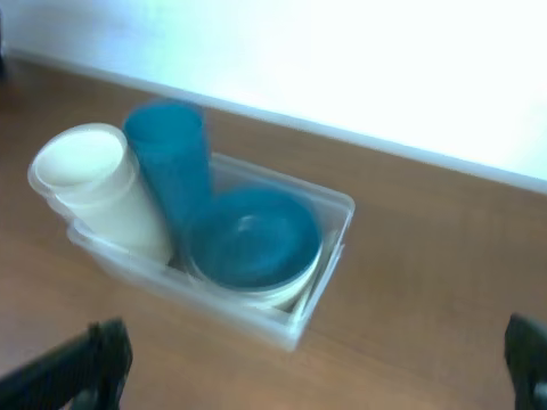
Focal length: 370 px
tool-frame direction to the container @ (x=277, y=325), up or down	down
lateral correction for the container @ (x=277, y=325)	left
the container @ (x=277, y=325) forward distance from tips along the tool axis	21.8 cm
